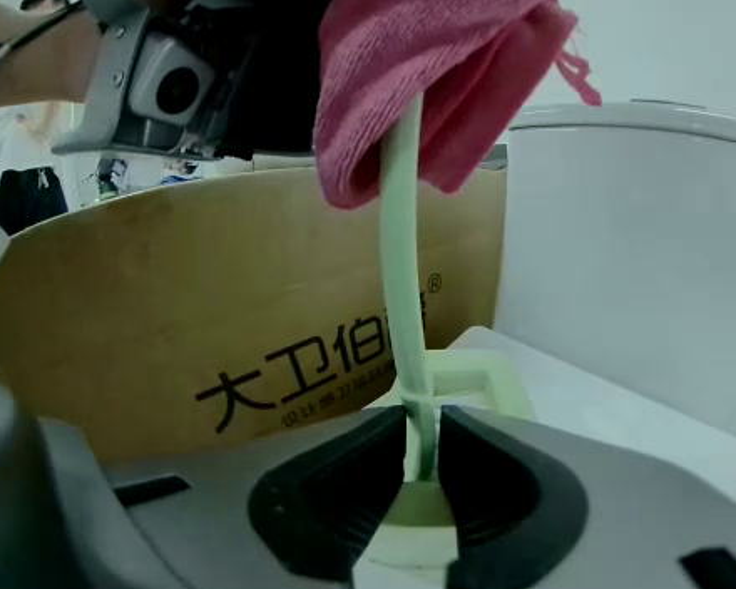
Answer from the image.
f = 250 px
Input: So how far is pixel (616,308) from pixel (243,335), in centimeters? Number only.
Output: 43
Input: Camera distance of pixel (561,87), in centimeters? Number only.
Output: 30
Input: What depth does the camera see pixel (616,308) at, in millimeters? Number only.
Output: 200
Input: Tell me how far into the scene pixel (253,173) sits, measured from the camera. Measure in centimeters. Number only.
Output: 23
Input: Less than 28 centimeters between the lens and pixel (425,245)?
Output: No
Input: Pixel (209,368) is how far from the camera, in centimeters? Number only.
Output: 27
